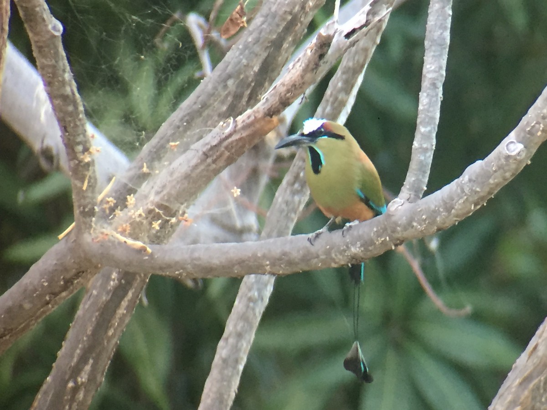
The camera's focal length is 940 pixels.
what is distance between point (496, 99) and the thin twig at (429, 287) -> 35.9 centimeters
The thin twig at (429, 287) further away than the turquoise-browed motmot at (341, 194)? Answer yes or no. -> Yes
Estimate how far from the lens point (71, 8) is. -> 95.5 centimeters
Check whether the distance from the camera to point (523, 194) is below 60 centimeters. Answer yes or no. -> No
